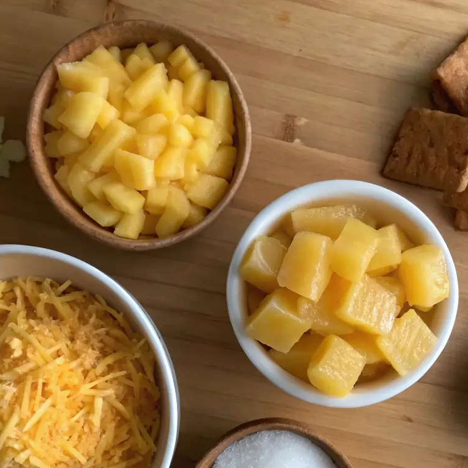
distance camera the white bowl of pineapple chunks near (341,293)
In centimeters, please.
It's about 41.4 cm away.

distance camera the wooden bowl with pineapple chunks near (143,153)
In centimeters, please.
It's about 42.8 cm away.

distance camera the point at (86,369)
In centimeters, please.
It's about 40.9 cm away.

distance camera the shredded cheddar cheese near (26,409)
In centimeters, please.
It's about 38.5 cm away.

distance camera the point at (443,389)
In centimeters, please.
It's about 49.2 cm away.

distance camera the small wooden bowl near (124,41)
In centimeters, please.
It's about 45.4 cm away.

